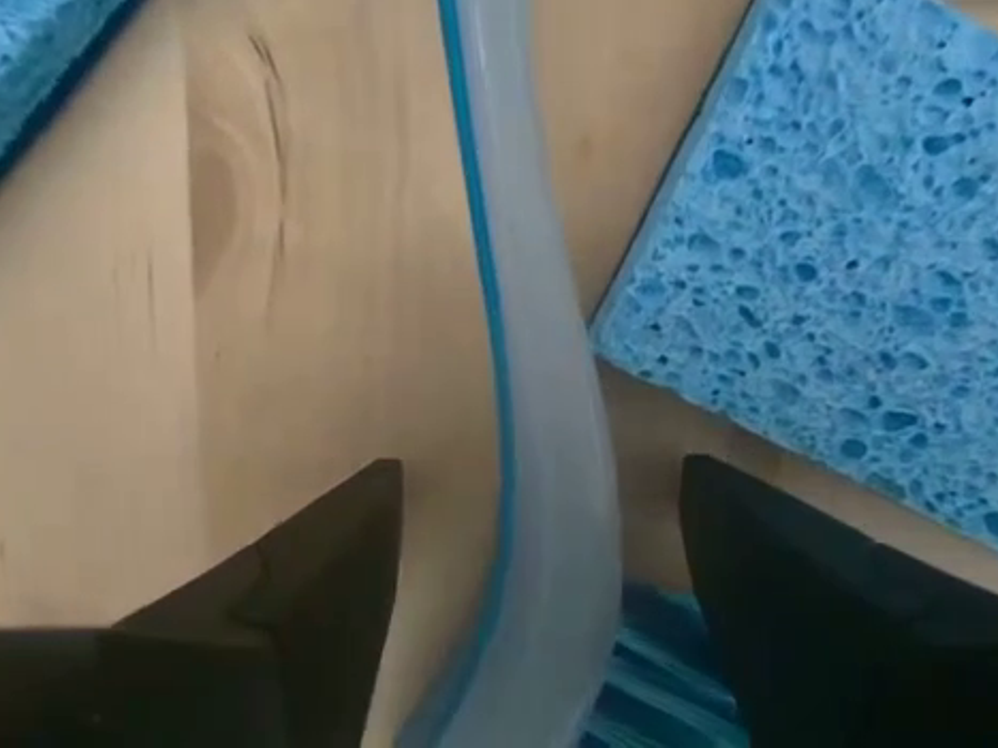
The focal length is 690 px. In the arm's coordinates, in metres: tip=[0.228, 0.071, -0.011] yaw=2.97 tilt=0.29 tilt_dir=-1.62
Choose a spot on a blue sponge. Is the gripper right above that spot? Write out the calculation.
Blue sponge: at (894, 287)
Going straight down, the gripper lands at: (548, 484)
Offset right in the image ~ 0.046 m
Offset up in the image ~ 0.030 m
Image right, in the arm's axes = (cos(yaw), sin(yaw)) = (cos(2.97), sin(2.97)) = (-0.985, 0.171)
Image up, in the arm's axes = (-sin(yaw), cos(yaw)) = (-0.171, -0.985)
Move = offset right * image right + offset up * image up = 0.046 * (-0.985, 0.171) + 0.030 * (-0.171, -0.985) = (-0.050, -0.022) m
New position = tip + move = (0.228, 0.071) + (-0.050, -0.022) = (0.178, 0.049) m
Distance to move = sqrt((-0.050)**2 + (-0.022)**2) = 0.055 m
Lined up (within 0.02 m)? 0.055 >= 0.02, so no
